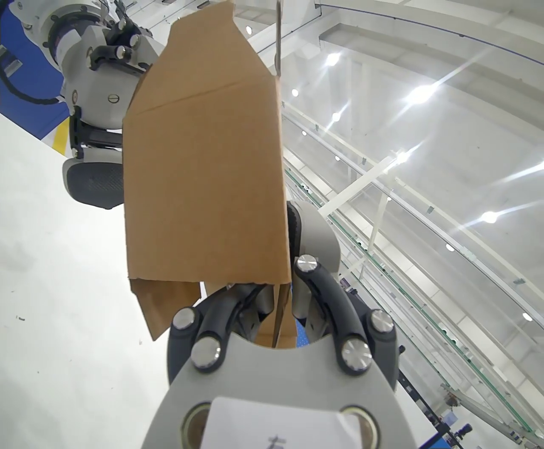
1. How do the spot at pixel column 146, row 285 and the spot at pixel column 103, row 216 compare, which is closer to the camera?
spot at pixel column 146, row 285
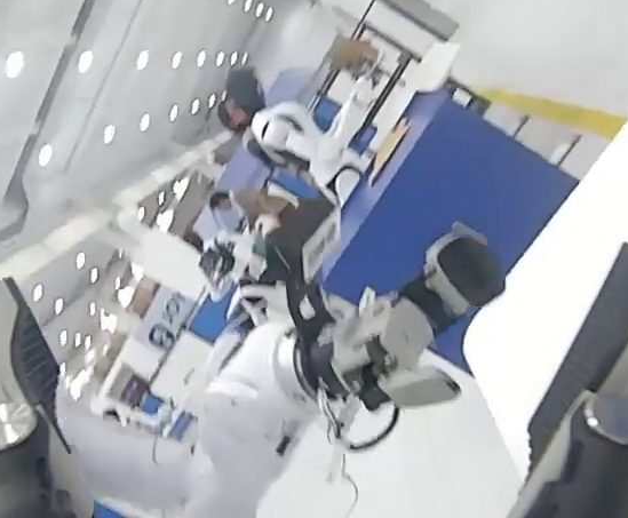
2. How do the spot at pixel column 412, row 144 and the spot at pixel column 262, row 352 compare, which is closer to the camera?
spot at pixel column 262, row 352
